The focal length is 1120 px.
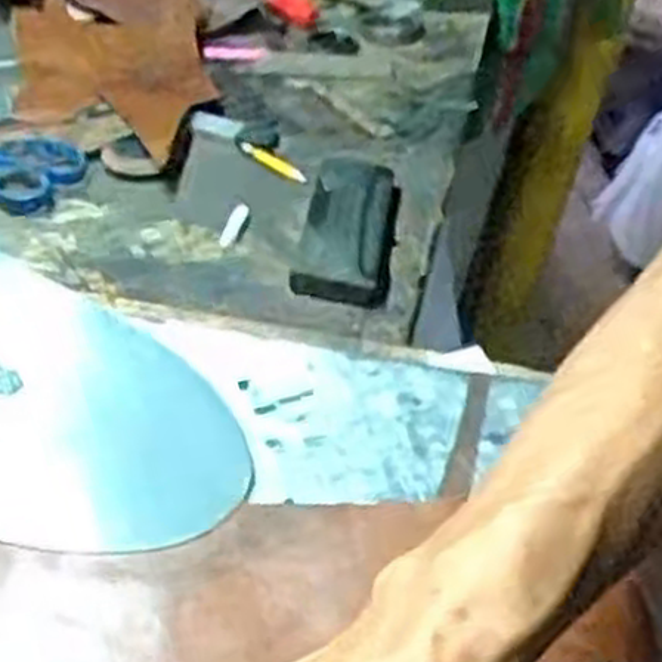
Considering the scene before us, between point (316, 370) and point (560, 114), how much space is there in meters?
0.985

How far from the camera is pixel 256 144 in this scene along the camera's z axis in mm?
832

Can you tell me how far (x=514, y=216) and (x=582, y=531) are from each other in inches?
51.39

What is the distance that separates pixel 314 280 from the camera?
0.696 m

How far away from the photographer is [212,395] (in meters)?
0.562

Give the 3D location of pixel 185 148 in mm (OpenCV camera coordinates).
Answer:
(-103, -128, 802)

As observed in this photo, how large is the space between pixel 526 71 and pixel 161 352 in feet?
2.654

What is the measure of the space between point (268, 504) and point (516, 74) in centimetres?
85.1

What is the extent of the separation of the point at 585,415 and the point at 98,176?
48.8 cm

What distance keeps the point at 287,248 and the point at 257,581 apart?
0.957 ft

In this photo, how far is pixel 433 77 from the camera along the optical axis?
0.981 metres

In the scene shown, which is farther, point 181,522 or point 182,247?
point 182,247

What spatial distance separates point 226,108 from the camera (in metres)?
0.893

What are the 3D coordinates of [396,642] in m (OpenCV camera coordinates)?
(0.020, 0.092, 0.327)

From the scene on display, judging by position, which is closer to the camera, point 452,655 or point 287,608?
point 452,655

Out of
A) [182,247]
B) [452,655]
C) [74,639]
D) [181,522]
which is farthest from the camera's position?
[182,247]

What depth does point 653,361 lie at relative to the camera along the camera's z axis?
366mm

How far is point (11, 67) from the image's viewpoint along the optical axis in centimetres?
87.4

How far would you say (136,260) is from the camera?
71.0cm

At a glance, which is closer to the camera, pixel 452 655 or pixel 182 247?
pixel 452 655

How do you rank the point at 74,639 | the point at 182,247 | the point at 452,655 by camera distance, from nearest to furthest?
the point at 452,655 → the point at 74,639 → the point at 182,247

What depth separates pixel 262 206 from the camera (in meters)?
0.760

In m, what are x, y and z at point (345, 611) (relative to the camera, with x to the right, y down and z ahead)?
(0.006, 0.118, 0.467)
